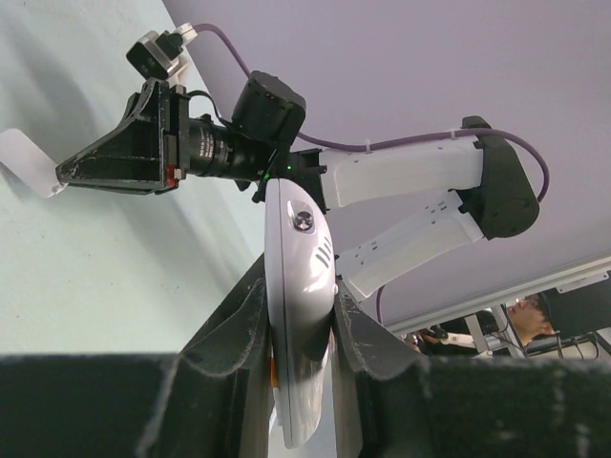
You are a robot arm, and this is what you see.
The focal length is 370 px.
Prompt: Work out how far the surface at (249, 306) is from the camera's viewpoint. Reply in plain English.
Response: The camera sees the surface at (249, 306) at a depth of 0.112 meters.

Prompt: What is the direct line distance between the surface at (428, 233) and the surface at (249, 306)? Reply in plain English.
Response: The actual distance between the surface at (428, 233) and the surface at (249, 306) is close to 0.396 meters.

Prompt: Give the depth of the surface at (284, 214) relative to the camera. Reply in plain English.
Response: Seen from the camera, the surface at (284, 214) lies at a depth of 0.115 meters.

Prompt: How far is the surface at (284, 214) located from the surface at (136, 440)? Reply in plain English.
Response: The surface at (136, 440) lies at a distance from the surface at (284, 214) of about 0.087 meters.

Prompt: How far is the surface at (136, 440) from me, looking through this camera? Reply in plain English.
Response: The range from the camera to the surface at (136, 440) is 0.032 meters.

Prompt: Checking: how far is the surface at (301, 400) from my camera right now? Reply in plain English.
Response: The camera depth at the surface at (301, 400) is 0.122 meters.

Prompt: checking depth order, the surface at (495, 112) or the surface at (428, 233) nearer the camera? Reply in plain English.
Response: The nearer to the camera, of the surface at (495, 112) and the surface at (428, 233), is the surface at (428, 233).

